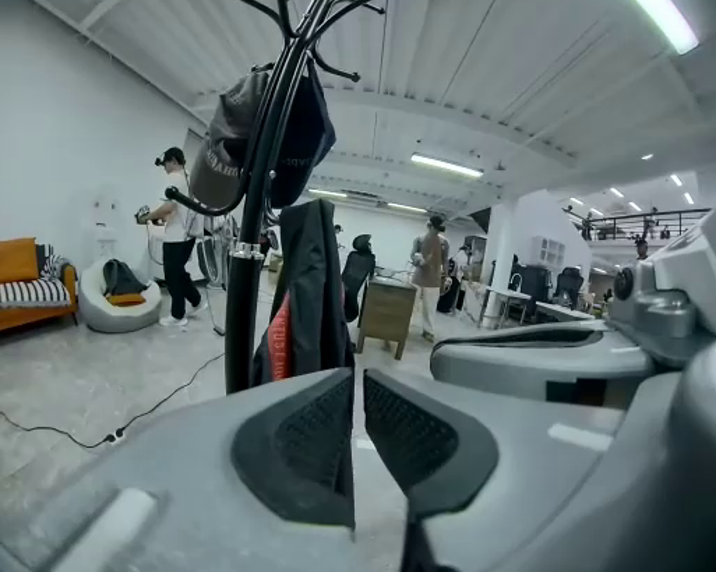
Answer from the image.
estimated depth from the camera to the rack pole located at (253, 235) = 0.29m
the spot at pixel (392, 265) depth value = 4.33m
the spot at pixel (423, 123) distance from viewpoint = 2.28m
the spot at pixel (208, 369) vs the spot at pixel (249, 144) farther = the spot at pixel (208, 369)
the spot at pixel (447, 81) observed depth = 1.48m
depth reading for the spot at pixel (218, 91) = 1.81m
